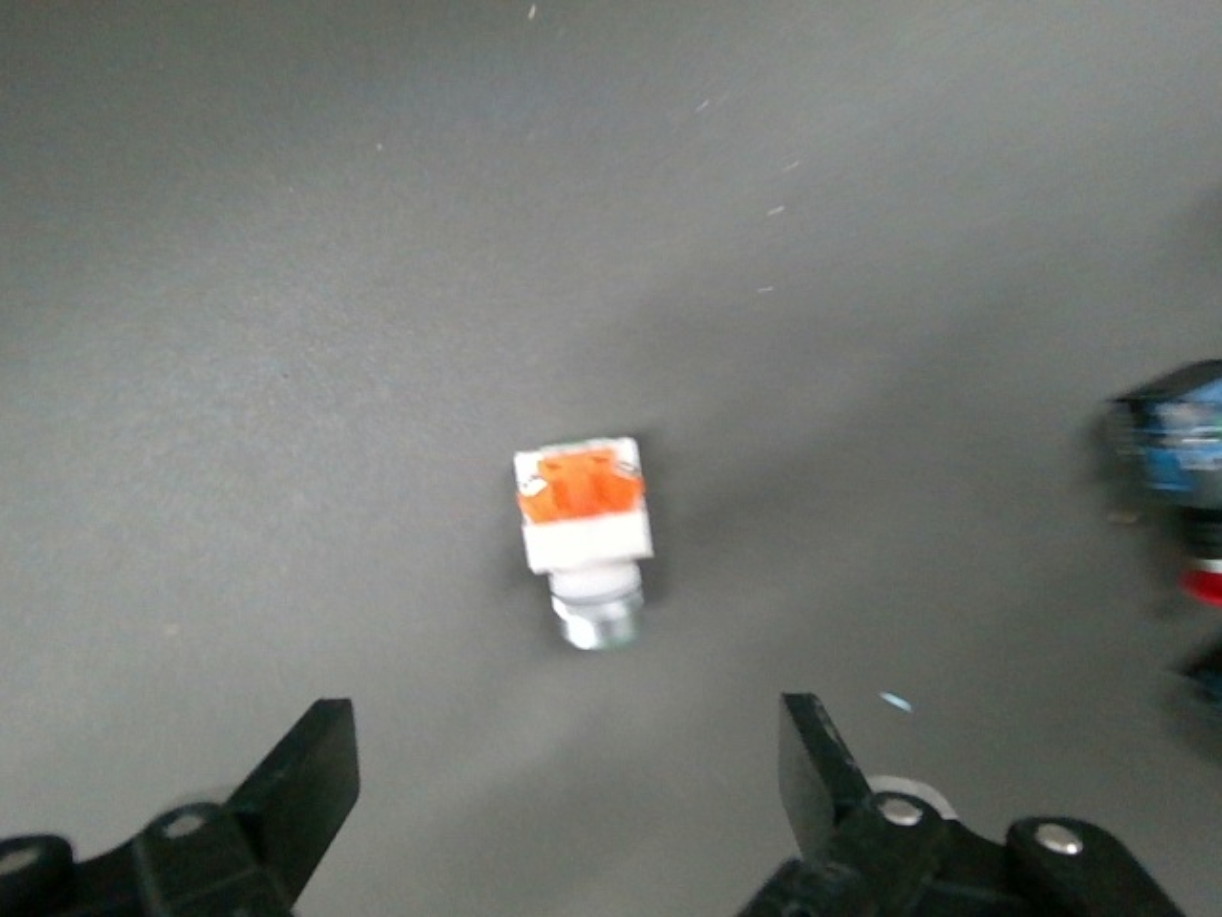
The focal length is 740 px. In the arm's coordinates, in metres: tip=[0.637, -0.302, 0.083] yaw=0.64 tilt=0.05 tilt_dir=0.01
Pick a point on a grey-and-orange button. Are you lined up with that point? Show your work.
Grey-and-orange button: at (583, 533)
Spot straight below the gripper: (575, 642)
Error right in the picture ≈ 0.004 m
Error up in the picture ≈ 0.036 m
Picture right, in the arm's axes = (cos(yaw), sin(yaw)) = (cos(0.64), sin(0.64)) = (0.802, 0.597)
Picture up, in the arm's axes = (-sin(yaw), cos(yaw)) = (-0.597, 0.802)
Move = error right · picture right + error up · picture up = 0.004 · (0.802, 0.597) + 0.036 · (-0.597, 0.802) = (-0.018, 0.031) m
New position = tip + move = (0.637, -0.302) + (-0.018, 0.031) = (0.619, -0.271) m
Length of the move = √((-0.018)² + 0.031²) = 0.036 m
Lined up (within 0.02 m)? 0.036 ≥ 0.02, so no
